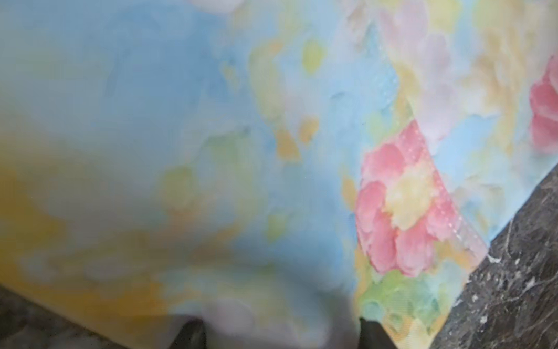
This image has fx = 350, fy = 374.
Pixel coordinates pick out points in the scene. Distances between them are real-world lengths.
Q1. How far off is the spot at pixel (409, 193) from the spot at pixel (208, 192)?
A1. I'd say 6.3cm.

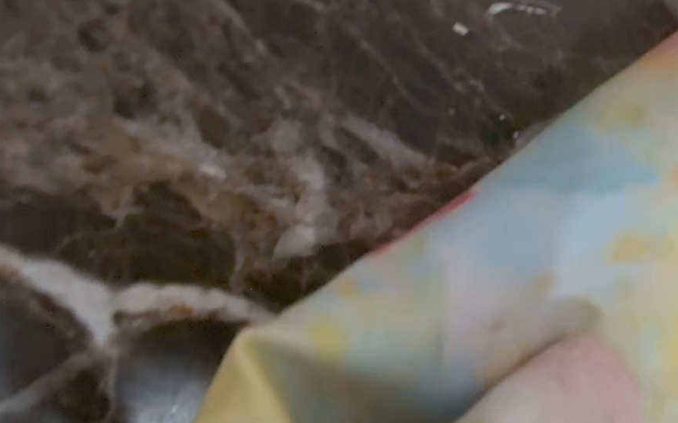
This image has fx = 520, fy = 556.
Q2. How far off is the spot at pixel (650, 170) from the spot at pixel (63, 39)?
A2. I'd say 10.6cm.

